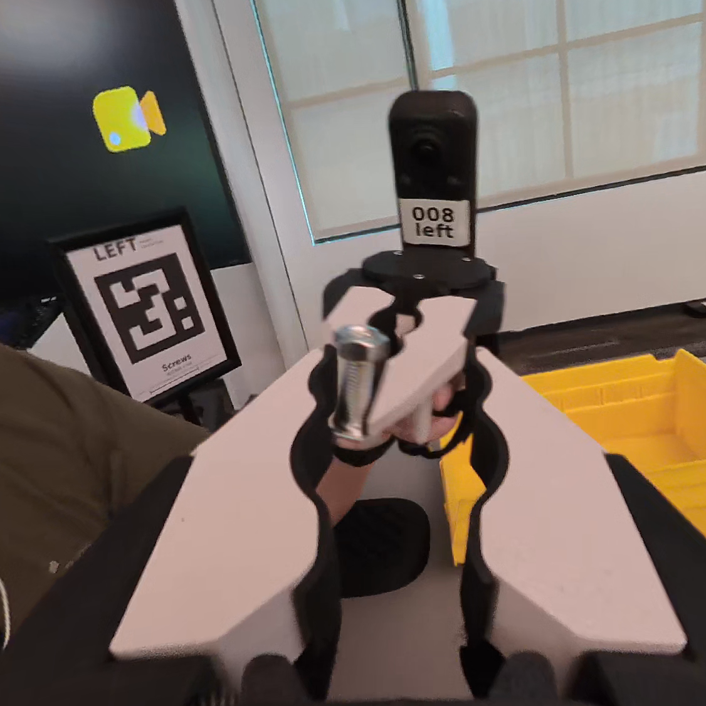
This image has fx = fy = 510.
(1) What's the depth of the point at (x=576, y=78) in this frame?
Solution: Somewhere near 260.2 centimetres.
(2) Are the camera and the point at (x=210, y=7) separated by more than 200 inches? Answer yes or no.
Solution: no
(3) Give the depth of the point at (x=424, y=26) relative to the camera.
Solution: 263.5 centimetres from the camera.
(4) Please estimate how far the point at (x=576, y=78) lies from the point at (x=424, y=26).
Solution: About 81.7 centimetres.
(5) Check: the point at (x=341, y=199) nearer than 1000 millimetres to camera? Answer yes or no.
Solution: no
